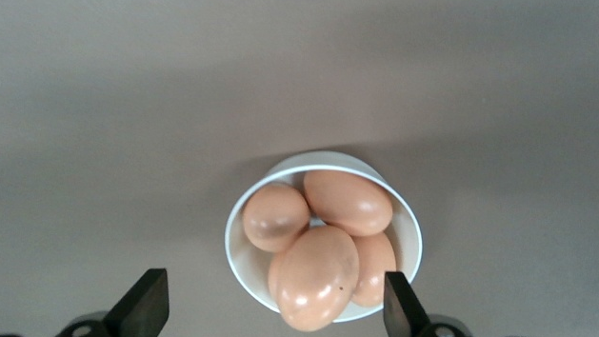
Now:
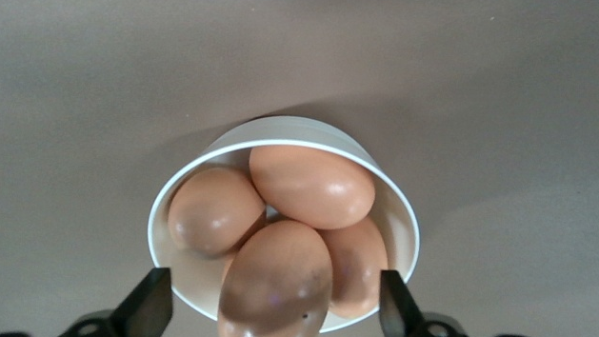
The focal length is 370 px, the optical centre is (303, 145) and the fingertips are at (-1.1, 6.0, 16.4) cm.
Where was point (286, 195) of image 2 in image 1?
[329, 207]
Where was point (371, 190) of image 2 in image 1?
[390, 210]
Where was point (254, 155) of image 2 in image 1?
[308, 176]
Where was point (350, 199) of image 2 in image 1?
[375, 215]
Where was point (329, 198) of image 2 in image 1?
[359, 212]
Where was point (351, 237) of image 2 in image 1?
[372, 244]
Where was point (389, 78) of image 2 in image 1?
[408, 129]
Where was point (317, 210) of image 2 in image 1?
[351, 221]
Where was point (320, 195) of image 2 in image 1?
[354, 210]
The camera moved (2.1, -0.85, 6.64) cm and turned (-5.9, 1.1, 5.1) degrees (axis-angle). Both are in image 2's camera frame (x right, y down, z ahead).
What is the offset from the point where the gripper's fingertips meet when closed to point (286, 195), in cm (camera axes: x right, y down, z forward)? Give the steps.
Same point in image 1: (329, 207)
Lens distortion: small
With the camera's turn undone = (329, 207) rotated by (5.9, -1.1, -5.1) degrees = (325, 166)
Shift in x = 325 − 286 = 39 px
Pixels from centre = 325 − 303 = 22 px
Depth = (focal length × move right − pixels from centre × move ahead) / shift = (370 × 2.1 − 22 × 6.64) / 39 = (777 − 146.08) / 39 = 630.92 / 39 = 16.2 cm
Right of the camera = (x − centre x) × depth / focal length = (286 − 303) × 16.2 / 370 = -0.7 cm
Down from the camera = (y − centre y) × depth / focal length = (195 − 145) × 16.2 / 370 = 2.2 cm
Offset = (right, down, depth) − fingertips = (-0.7, 2.2, 16.2) − (-1.1, 6.0, 16.4) = (0.4, -3.8, -0.2) cm
Would closing now pinch that exact spot? no
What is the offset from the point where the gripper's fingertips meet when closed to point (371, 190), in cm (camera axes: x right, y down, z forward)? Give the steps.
Same point in image 1: (390, 210)
Lens distortion: small
With the camera's turn undone = (390, 210) rotated by (5.9, -1.1, -5.1) degrees = (385, 164)
Shift in y = 164 − 190 = -26 px
Pixels from centre = 164 − 145 = 19 px
Depth = (focal length × move down − pixels from centre × move ahead) / shift = (370 × (-0.85) − 19 × 6.64) / (-26) = (-314.5 − 126.16) / (-26) = -440.66 / (-26) = 16.9 cm
Right of the camera = (x − centre x) × depth / focal length = (371 − 303) × 16.9 / 370 = 3.1 cm
Down from the camera = (y − centre y) × depth / focal length = (190 − 145) × 16.9 / 370 = 2.1 cm
Offset = (right, down, depth) − fingertips = (3.1, 2.1, 16.9) − (-1.1, 6.0, 16.4) = (4.2, -3.9, 0.5) cm
Would closing now pinch that exact spot? no
